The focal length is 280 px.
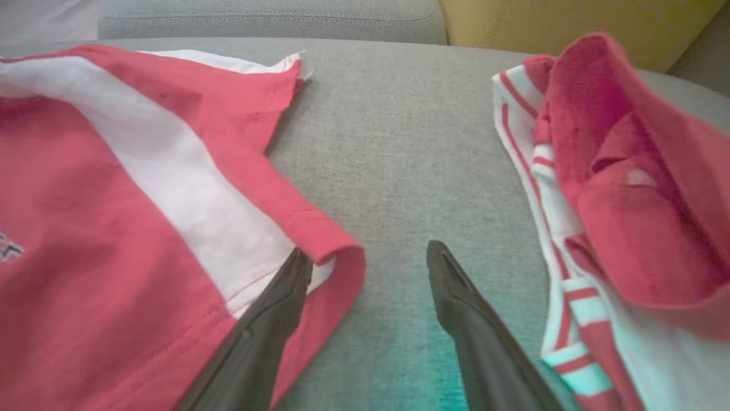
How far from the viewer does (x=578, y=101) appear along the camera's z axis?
12.1 cm

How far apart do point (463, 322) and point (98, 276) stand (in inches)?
4.63

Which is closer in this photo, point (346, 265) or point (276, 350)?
point (276, 350)

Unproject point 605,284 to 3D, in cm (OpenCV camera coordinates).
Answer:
(8.5, 2.0, 9.6)

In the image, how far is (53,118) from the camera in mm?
117

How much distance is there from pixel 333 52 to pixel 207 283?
208mm

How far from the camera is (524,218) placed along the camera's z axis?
5.22 inches

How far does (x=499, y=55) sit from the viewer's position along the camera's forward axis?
243 mm

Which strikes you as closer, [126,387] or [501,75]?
[126,387]

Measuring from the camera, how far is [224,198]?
11.7cm

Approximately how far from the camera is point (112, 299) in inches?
3.45

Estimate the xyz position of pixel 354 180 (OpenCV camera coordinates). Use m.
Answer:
(-0.005, -0.024, 0.141)

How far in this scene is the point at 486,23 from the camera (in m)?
0.38

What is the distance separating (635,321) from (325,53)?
9.82 inches

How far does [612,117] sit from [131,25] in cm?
57.4

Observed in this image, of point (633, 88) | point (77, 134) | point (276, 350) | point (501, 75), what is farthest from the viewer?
point (501, 75)

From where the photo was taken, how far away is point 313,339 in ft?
0.32

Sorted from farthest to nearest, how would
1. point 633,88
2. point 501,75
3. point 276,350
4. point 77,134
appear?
point 501,75, point 77,134, point 633,88, point 276,350

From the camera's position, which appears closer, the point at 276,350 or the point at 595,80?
the point at 276,350

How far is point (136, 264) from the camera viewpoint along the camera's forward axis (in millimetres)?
95

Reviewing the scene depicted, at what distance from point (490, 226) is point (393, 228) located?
0.04 m

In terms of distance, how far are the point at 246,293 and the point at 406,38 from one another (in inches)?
17.54

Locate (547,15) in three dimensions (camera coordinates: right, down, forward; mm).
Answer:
(225, -262, 334)
